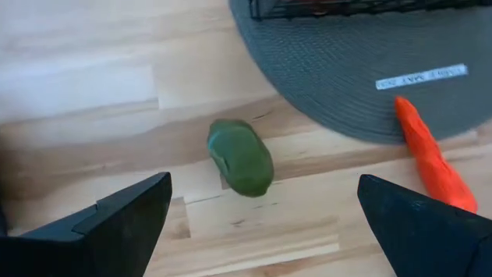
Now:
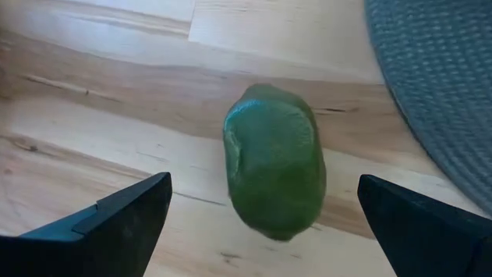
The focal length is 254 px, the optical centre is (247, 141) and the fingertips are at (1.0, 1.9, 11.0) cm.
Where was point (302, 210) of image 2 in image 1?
[266, 175]
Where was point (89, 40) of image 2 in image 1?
[91, 133]
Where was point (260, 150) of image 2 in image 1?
[233, 156]
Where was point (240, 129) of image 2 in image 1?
[219, 149]
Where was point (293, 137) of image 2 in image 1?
[246, 142]
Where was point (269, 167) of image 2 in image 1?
[241, 162]
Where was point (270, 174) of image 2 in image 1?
[243, 164]
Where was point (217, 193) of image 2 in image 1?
[217, 190]
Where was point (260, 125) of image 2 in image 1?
[228, 143]
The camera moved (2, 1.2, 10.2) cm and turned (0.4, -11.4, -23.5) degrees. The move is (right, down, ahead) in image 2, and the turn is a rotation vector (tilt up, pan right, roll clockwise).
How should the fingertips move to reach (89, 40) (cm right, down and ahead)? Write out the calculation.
Same point in image 1: (91, 133)
Lens distortion: small
With the camera's turn undone = (91, 133) rotated by (-0.4, 11.4, 23.5) degrees = (166, 89)
Disparity in x = 166 - 89 = 77 px
Pixels from centre = 166 - 247 = -81 px
Depth = (focal length · move right - pixels from centre · move ahead) / disparity = (254 · 2 - (-81) · 10.2) / 77 = (508 - (-826.2)) / 77 = 1334.2 / 77 = 17.3 cm
Right of the camera ≈ -10.9 cm
Down from the camera ≈ -7.0 cm
From the fingertips = (right, down, depth) - fingertips = (-10.9, -7.0, 17.3) - (1.0, 1.9, 11.0) = (-11.9, -8.9, 6.3) cm
Between the fingers? no
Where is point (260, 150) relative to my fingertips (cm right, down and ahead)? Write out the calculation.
Same point in image 1: (233, 156)
Lens distortion: small
With the camera's turn undone = (233, 156) rotated by (-0.4, 11.4, 23.5) degrees = (277, 161)
Disparity in x = 277 - 260 = 17 px
Pixels from centre = 277 - 247 = 30 px
Depth = (focal length · move right - pixels from centre · move ahead) / disparity = (254 · 2 - 30 · 10.2) / 17 = (508 - 306) / 17 = 202 / 17 = 11.9 cm
Right of the camera = (x - centre x) · depth / focal length = (260 - 247) · 11.9 / 254 = 0.6 cm
Down from the camera = (y - centre y) · depth / focal length = (150 - 141) · 11.9 / 254 = 0.4 cm
From the fingertips = (right, down, depth) - fingertips = (0.6, 0.4, 11.9) - (1.0, 1.9, 11.0) = (-0.4, -1.5, 0.9) cm
Between the fingers? maybe
